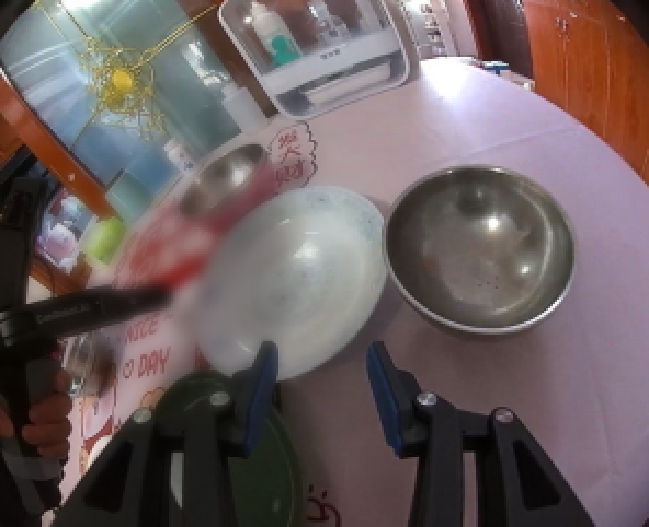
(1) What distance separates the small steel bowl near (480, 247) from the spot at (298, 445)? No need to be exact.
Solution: 7 in
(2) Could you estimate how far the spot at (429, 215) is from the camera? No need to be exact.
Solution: 6 in
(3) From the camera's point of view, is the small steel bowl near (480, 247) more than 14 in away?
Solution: No
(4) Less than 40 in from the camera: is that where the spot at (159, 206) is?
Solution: Yes
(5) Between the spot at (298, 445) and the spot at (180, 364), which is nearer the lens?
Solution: The spot at (298, 445)
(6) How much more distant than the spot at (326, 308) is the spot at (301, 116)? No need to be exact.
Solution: 9 in
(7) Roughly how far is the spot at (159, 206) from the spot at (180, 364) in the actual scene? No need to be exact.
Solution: 19 in
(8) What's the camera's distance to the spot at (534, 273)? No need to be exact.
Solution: 5 in
